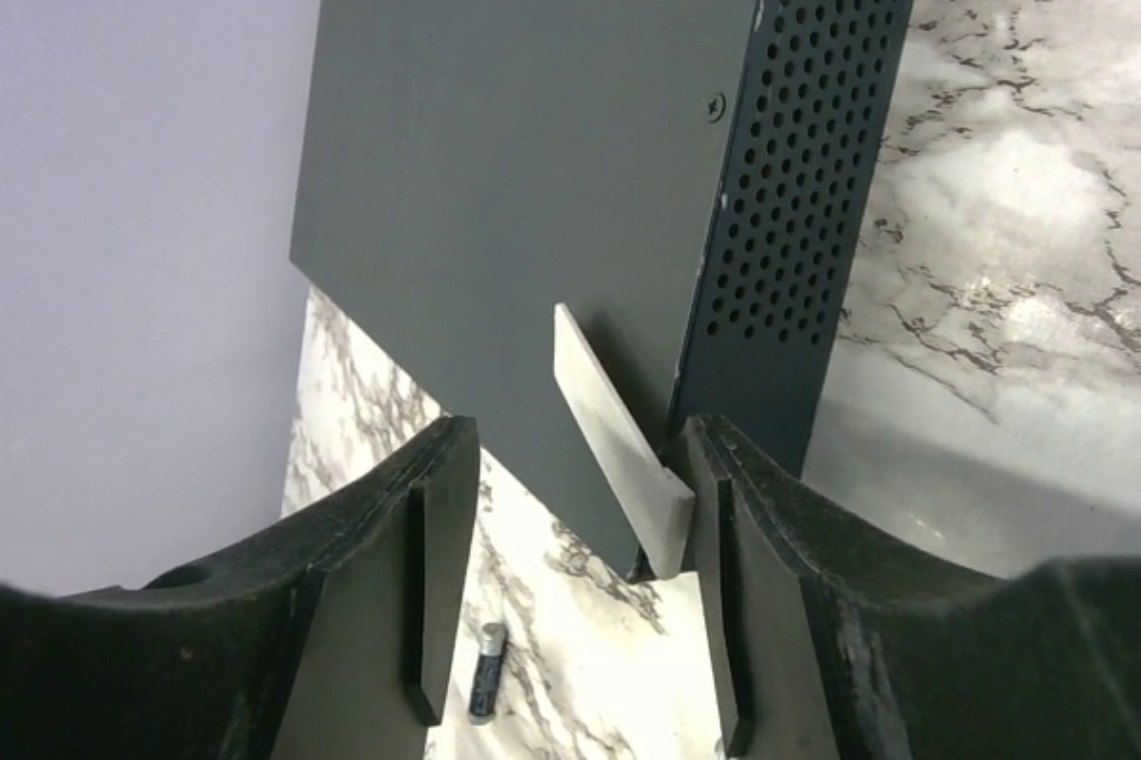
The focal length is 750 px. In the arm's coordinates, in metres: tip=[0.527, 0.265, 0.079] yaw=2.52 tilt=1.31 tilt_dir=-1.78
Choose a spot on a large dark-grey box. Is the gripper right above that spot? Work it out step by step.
Large dark-grey box: at (600, 90)
Spot straight below the gripper: (623, 434)
Offset right in the image ~ -0.010 m
Offset up in the image ~ 0.084 m
Image right, in the arm's axes = (cos(yaw), sin(yaw)) = (cos(2.52), sin(2.52)) = (-0.813, 0.582)
Image up, in the arm's axes = (-sin(yaw), cos(yaw)) = (-0.582, -0.813)
Move = offset right * image right + offset up * image up = -0.010 * (-0.813, 0.582) + 0.084 * (-0.582, -0.813) = (-0.041, -0.074) m
Target = tip + move = (0.527, 0.265) + (-0.041, -0.074) = (0.486, 0.191) m
Distance to move = sqrt((-0.041)**2 + (-0.074)**2) = 0.085 m
Lined up (within 0.02 m)? 0.085 >= 0.02, so no
